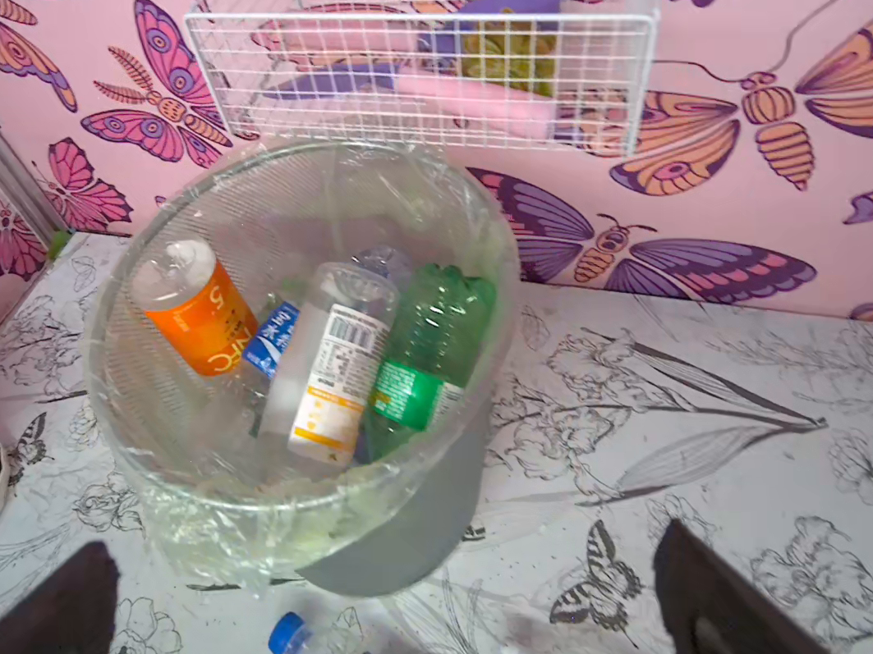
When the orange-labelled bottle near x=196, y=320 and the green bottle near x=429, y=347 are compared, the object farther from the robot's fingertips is the orange-labelled bottle.
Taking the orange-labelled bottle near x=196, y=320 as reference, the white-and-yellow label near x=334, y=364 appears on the right side in the photo.
